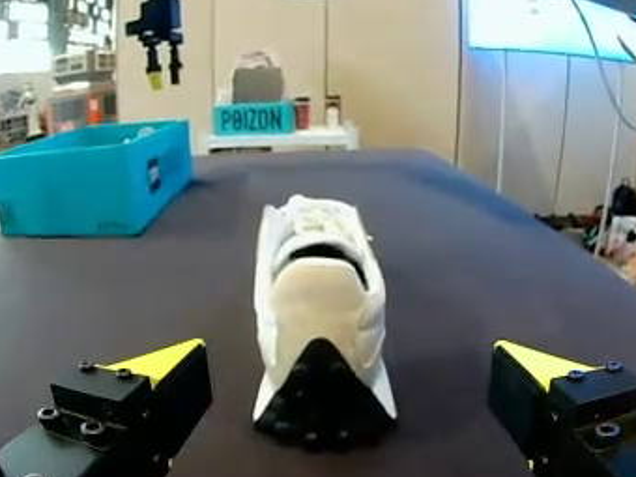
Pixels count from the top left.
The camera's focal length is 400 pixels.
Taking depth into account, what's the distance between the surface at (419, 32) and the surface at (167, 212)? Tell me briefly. Roughly 206.6 centimetres in a straight line.
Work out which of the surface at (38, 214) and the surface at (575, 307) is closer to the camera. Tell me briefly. Should be the surface at (575, 307).
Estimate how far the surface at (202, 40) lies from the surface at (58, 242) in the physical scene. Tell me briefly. Looks like 222.6 centimetres.
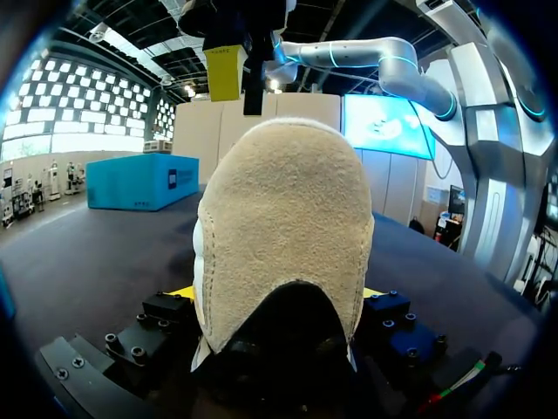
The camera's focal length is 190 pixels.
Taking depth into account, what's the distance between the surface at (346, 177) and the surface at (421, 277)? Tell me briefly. Roughly 22.0 centimetres in a straight line.
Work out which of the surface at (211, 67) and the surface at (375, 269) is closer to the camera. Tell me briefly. Should be the surface at (211, 67).
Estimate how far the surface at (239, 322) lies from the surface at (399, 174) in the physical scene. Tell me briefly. Looks like 278.2 centimetres.
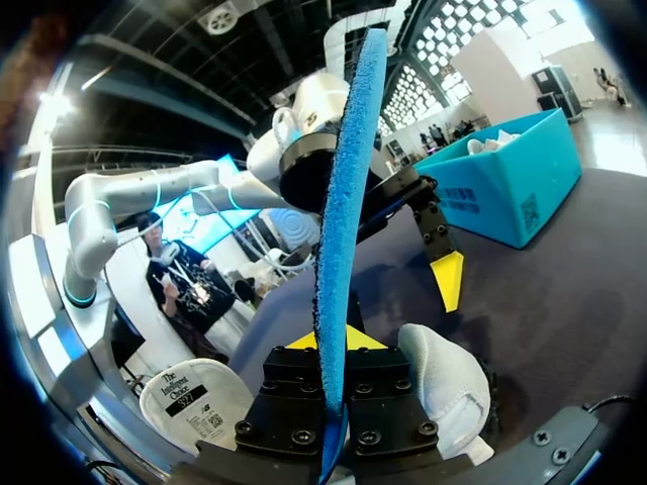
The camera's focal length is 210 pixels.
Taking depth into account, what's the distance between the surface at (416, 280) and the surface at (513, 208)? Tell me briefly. Roughly 19.4 centimetres in a straight line.
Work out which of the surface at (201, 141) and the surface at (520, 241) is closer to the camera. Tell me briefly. Should be the surface at (520, 241).
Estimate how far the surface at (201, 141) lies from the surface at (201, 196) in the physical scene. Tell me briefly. Looks like 629.7 centimetres.
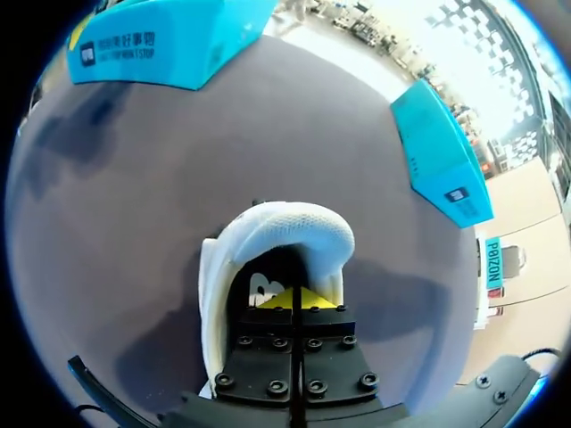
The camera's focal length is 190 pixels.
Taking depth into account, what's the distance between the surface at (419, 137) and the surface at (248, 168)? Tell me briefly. Roughly 36.5 centimetres in a straight line.
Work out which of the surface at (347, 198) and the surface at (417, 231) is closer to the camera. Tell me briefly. Should be the surface at (347, 198).
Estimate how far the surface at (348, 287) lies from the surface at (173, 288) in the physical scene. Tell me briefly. Looks like 18.2 centimetres.
